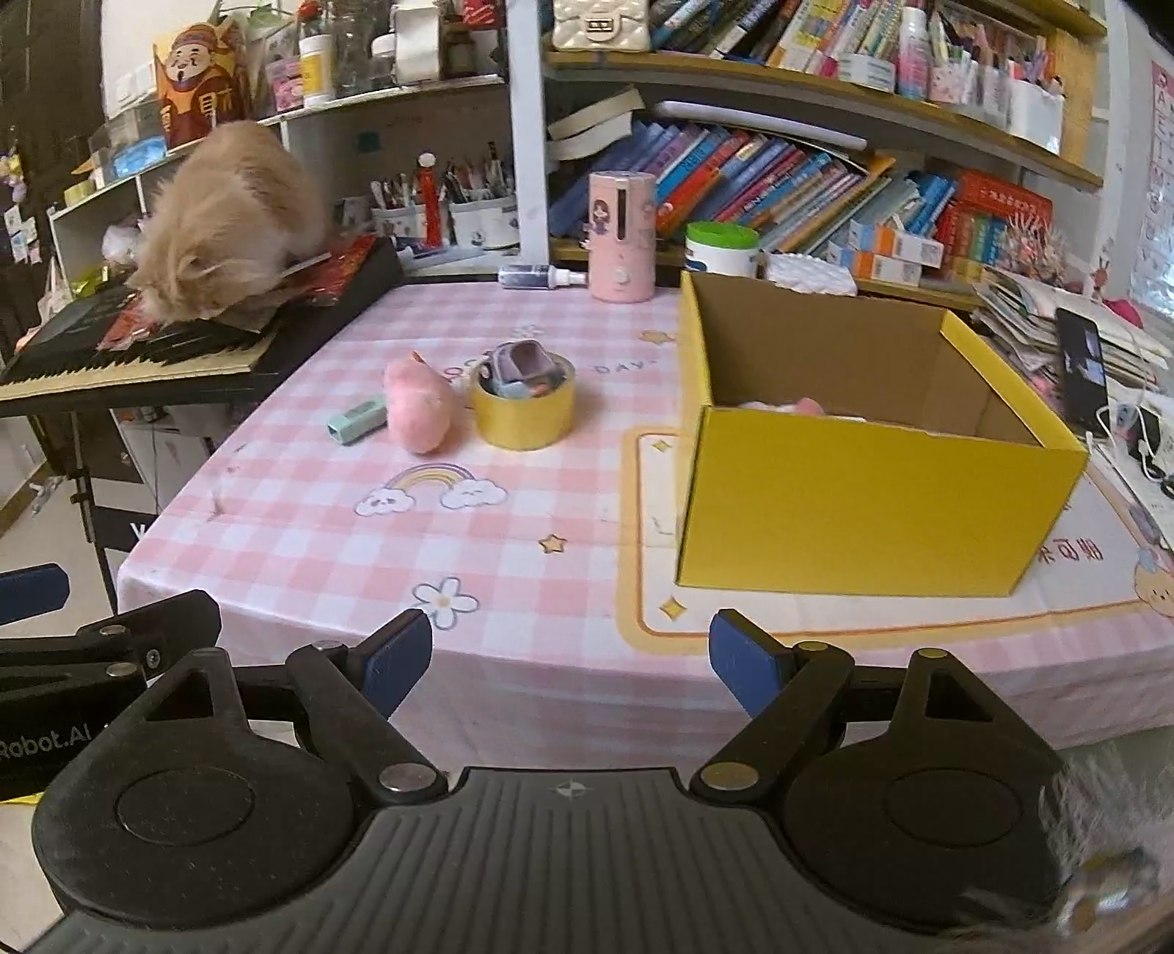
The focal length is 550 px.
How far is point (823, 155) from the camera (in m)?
0.64
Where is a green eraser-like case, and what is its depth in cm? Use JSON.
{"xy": [356, 420], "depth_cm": 42.8}
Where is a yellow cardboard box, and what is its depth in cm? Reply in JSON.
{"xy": [864, 514], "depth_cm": 25.6}
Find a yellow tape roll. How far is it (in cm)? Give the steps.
Location: (523, 420)
Edges: (473, 410), (573, 398)
Apparent size = √((573 − 473)² + (410 − 398)²) = 101 px
Real size ≈ 7.7 cm
Distance = focal length × real size / apparent size = 550 × 7.7 / 101 = 41.9 cm
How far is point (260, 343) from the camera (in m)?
0.59
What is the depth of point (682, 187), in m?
0.71
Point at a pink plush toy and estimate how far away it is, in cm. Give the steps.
Location: (420, 406)
Edges: (390, 435), (440, 373)
Apparent size = √((440 − 390)² + (435 − 373)²) = 80 px
Real size ≈ 6.2 cm
Distance = focal length × real size / apparent size = 550 × 6.2 / 80 = 42.6 cm
